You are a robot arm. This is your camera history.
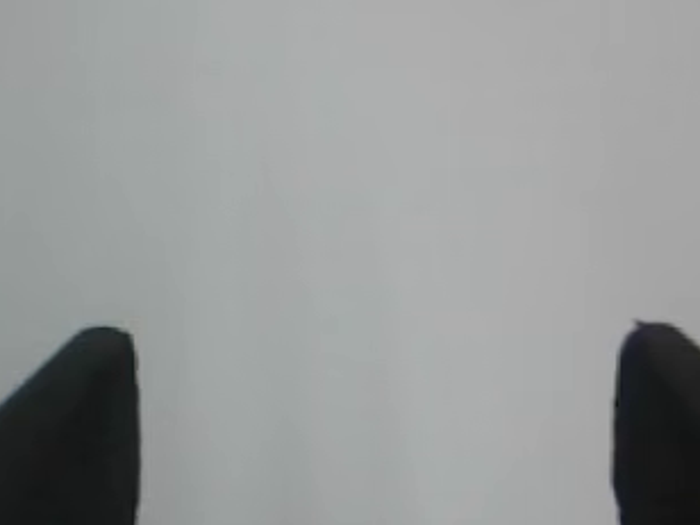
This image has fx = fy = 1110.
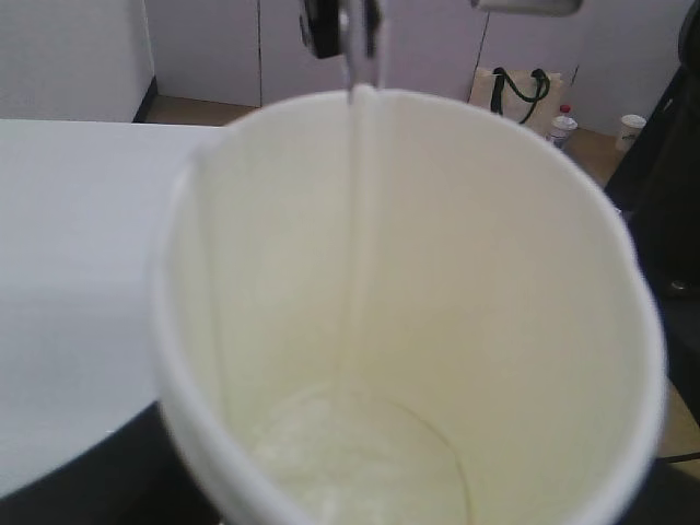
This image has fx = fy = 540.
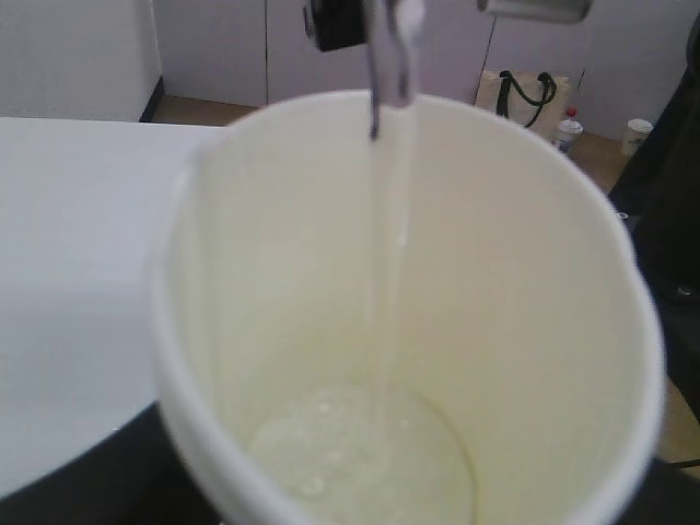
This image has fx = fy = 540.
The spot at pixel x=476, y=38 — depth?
~73.4 inches.
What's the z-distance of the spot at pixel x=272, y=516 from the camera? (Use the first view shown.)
~14.0 inches.
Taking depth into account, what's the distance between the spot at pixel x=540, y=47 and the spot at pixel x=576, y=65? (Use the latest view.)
~6.3 inches.
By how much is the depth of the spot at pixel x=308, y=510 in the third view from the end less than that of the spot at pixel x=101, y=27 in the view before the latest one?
38.1 inches.
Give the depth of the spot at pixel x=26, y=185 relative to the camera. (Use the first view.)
~16.5 inches.
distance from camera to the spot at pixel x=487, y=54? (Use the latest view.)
~75.7 inches.
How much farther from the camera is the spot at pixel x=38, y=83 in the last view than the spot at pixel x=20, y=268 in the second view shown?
27.2 inches.
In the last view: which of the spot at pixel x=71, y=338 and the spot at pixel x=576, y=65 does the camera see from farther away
The spot at pixel x=576, y=65.
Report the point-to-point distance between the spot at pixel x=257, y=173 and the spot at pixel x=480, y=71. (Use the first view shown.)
~4.0 inches.
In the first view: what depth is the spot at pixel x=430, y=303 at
~15.5 inches.
